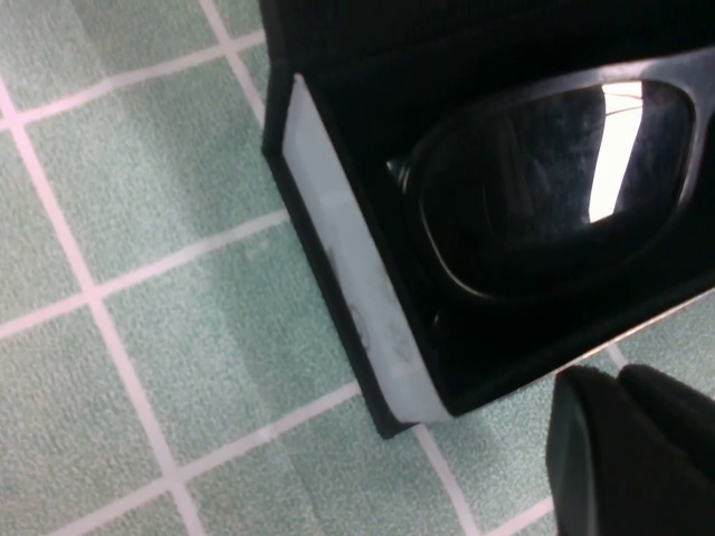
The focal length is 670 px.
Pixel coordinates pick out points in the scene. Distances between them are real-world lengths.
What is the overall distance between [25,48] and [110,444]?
0.097 metres

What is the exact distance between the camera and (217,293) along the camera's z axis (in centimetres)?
15.5

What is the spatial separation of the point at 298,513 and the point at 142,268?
0.211 ft

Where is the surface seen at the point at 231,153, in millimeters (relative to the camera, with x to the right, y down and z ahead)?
(-30, -30, 165)

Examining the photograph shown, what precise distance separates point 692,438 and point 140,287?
113 millimetres

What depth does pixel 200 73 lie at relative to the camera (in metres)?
0.170

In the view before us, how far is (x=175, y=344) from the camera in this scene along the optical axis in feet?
0.492

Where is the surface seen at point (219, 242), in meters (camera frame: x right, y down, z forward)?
(-0.031, -0.008, 0.158)

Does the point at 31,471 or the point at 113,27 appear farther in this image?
the point at 113,27

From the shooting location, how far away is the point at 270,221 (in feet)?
0.531

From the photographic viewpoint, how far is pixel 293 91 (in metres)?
0.134

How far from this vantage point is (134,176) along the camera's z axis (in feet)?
0.522

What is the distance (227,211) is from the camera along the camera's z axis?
0.161m

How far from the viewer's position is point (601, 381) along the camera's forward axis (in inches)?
4.15

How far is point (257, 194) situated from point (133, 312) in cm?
4.0

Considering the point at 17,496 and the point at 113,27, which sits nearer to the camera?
the point at 17,496

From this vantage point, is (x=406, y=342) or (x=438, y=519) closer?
(x=406, y=342)

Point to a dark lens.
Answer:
(547,178)
